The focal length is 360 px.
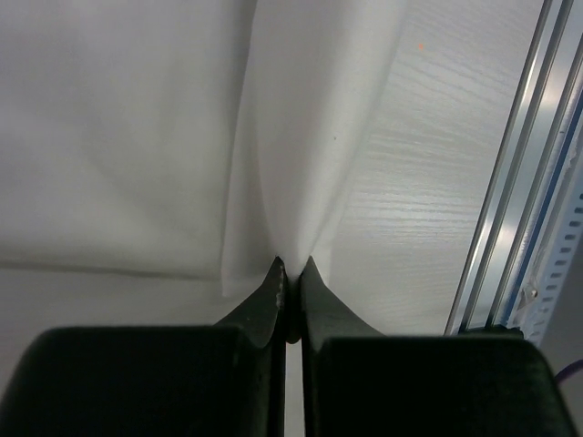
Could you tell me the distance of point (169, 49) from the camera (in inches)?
4.91

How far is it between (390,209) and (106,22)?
149 mm

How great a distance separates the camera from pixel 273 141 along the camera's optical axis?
0.151 m

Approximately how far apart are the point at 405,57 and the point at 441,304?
6.22 inches

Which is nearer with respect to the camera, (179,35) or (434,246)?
(179,35)

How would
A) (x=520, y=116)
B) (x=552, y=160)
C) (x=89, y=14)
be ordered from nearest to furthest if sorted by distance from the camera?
(x=89, y=14), (x=520, y=116), (x=552, y=160)

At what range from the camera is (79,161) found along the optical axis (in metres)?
0.122

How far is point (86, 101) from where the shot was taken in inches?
4.66

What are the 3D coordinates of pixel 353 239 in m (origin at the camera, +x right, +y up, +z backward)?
(0.030, -0.010, -0.188)

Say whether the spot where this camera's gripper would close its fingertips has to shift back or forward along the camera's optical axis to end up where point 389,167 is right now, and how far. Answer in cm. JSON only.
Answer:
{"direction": "forward", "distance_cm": 3.5}

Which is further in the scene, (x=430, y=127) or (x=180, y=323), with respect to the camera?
(x=430, y=127)

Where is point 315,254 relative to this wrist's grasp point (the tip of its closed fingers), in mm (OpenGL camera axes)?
(11, 1, -30)

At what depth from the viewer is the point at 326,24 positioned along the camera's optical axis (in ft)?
0.476

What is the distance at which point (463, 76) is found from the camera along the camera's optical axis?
0.622 ft

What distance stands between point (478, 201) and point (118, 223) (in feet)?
0.672

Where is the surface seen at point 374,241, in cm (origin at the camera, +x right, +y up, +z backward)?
(4.3, -1.2, -19.5)

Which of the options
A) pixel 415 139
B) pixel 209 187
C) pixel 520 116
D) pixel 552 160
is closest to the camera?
pixel 209 187

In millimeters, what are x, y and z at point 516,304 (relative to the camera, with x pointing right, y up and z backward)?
(171, -66, -275)

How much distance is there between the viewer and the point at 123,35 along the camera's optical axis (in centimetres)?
11.7

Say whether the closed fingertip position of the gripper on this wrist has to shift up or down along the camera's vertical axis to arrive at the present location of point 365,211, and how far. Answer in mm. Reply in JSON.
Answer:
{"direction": "up", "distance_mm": 23}

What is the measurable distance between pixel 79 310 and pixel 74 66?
8.9 centimetres

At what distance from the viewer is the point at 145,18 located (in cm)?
11.9

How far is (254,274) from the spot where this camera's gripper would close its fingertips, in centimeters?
2.5

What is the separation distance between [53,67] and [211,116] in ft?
0.170

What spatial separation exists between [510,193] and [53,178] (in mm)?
253

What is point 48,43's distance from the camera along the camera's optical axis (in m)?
0.109

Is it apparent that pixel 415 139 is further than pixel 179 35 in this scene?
Yes
